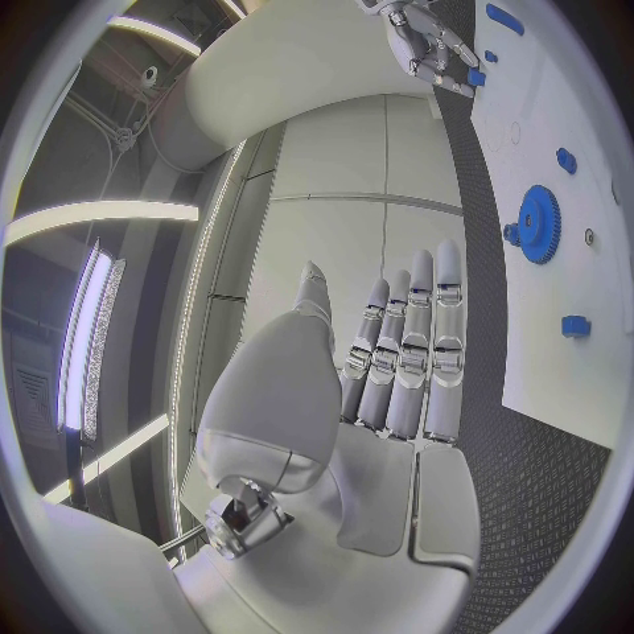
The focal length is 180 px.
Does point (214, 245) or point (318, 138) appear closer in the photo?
point (318, 138)

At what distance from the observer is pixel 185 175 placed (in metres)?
1.34

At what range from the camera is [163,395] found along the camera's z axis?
1244 millimetres

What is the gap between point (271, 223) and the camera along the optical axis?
1.12 metres

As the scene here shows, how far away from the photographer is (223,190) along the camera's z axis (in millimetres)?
1559

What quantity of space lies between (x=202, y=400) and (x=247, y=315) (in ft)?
3.80

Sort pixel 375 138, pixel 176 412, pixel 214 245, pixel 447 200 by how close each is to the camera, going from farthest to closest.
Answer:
pixel 214 245
pixel 176 412
pixel 375 138
pixel 447 200

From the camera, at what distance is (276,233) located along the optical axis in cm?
109.9

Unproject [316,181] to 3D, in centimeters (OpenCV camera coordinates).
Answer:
(-2.4, -71.1, 102.9)

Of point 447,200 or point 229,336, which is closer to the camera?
point 447,200

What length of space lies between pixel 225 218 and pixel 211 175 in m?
0.41

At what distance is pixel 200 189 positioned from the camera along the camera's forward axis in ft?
4.64

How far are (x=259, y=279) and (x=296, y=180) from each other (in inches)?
23.62

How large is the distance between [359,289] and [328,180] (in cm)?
61.0

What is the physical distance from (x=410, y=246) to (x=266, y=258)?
2.817ft

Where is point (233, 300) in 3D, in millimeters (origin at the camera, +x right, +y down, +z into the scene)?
(-832, -146, 1600)

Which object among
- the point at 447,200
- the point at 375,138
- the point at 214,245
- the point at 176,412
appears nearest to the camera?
the point at 447,200

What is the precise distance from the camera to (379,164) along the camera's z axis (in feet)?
2.93

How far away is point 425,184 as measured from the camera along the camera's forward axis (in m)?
0.80

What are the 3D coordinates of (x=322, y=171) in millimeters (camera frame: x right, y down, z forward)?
(19, -773, 1019)

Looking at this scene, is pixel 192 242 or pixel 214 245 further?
pixel 214 245

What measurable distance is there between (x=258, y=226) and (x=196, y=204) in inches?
27.26

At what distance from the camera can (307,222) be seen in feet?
3.37
